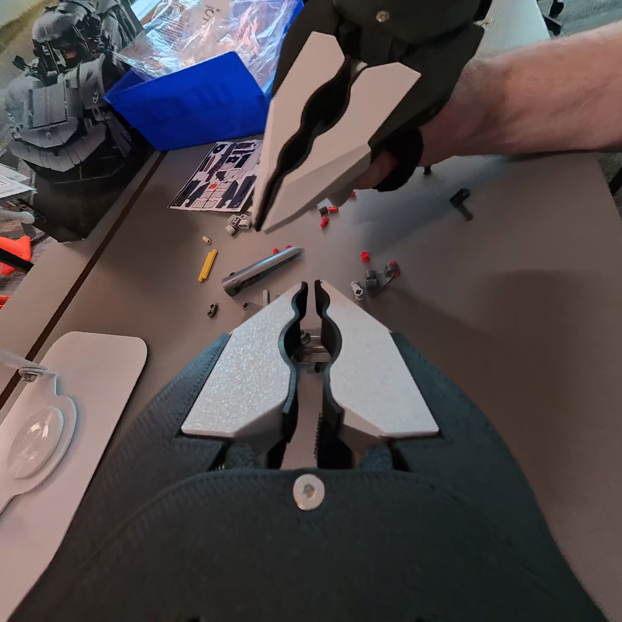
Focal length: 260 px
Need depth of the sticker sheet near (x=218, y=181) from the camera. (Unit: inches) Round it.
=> 15
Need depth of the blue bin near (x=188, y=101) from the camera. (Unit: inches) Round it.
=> 15
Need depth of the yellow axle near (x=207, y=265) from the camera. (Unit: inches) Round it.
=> 12
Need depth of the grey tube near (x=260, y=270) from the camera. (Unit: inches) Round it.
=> 10
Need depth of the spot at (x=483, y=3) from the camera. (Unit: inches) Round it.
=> 5
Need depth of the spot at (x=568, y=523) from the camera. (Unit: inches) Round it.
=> 5
